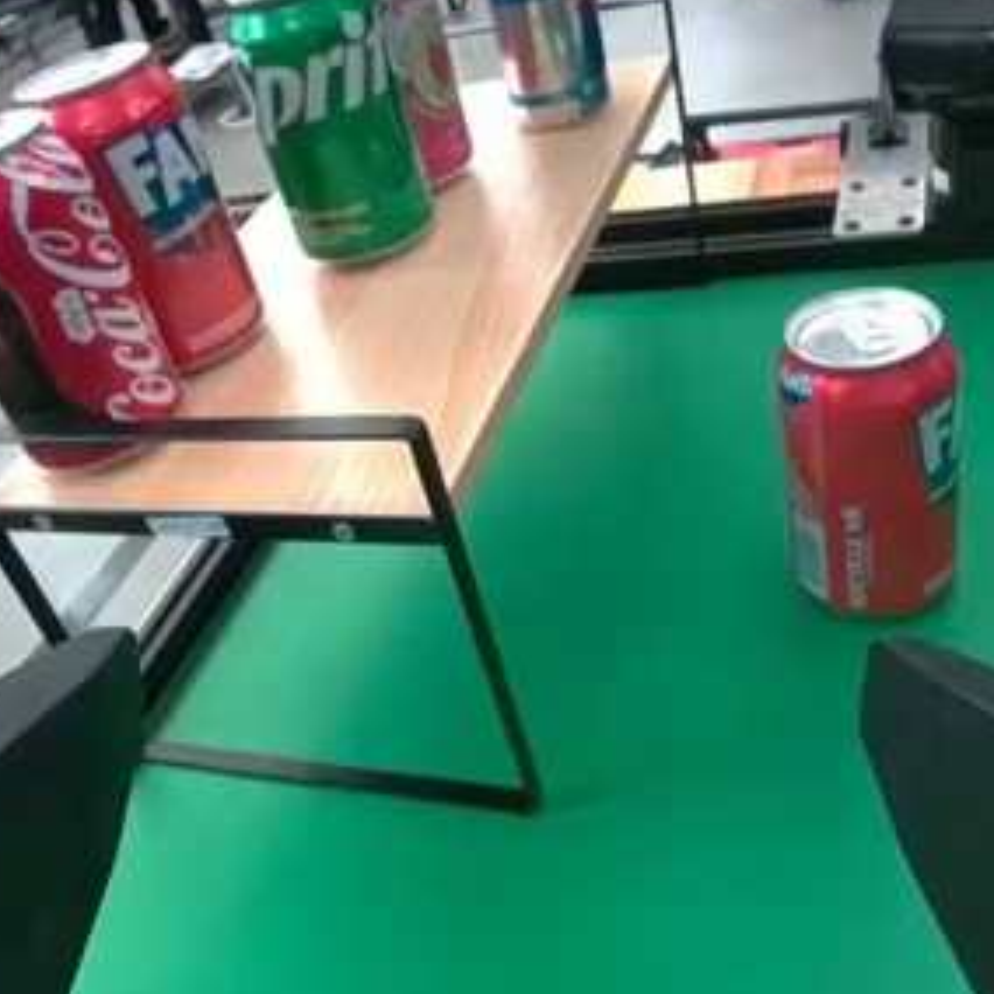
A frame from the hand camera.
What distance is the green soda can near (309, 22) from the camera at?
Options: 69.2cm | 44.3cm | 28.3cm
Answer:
44.3cm
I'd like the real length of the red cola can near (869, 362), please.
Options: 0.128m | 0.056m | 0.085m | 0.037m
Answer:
0.128m
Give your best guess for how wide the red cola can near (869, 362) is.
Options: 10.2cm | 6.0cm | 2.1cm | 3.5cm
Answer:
6.0cm
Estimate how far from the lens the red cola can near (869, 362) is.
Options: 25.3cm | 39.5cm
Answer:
39.5cm
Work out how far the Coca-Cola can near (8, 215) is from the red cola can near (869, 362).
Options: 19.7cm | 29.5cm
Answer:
29.5cm
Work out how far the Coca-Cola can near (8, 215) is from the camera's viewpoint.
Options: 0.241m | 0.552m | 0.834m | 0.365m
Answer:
0.365m
